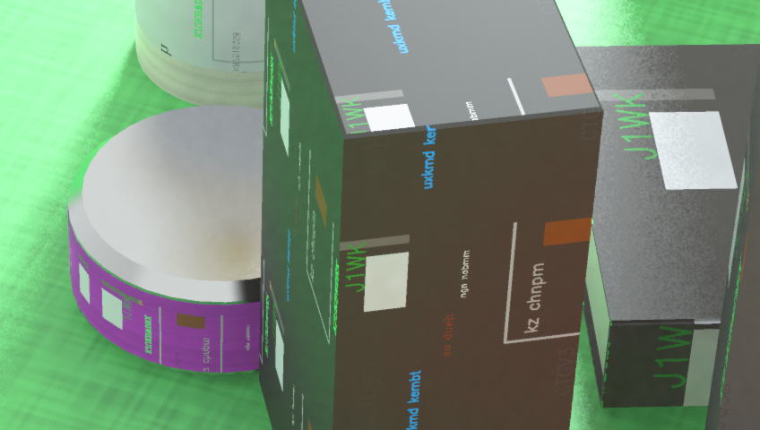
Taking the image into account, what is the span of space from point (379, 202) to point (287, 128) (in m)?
0.067

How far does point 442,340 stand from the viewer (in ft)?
2.403

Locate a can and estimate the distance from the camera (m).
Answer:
[174,239], 0.847 m

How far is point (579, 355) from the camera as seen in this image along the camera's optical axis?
869 millimetres

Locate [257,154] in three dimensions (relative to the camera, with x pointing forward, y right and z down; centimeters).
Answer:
(87.7, -3.5, -1.7)

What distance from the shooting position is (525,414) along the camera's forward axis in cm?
75.5

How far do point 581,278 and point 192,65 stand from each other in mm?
243

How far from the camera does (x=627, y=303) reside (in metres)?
0.839

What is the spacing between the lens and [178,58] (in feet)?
3.089

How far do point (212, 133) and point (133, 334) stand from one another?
0.223ft

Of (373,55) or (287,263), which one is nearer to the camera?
(373,55)

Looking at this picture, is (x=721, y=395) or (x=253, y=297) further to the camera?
(x=253, y=297)

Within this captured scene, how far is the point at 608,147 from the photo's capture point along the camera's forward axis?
35.05 inches

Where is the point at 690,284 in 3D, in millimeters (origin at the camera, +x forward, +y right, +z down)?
(846, 85, 19)

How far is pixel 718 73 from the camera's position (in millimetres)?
919

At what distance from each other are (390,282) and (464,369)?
36mm

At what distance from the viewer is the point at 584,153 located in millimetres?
704

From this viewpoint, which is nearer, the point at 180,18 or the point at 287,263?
the point at 287,263
